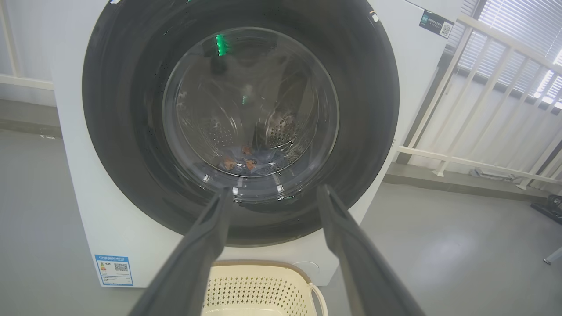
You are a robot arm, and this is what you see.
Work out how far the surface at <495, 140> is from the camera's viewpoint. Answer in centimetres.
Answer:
151 centimetres
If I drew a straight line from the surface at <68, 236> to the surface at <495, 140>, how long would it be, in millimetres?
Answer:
2416 millimetres
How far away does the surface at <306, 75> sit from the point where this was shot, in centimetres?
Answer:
36 centimetres
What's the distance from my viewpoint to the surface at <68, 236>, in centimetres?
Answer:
57 centimetres
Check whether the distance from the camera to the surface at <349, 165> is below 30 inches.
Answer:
Yes
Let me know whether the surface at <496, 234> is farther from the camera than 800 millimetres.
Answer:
Yes
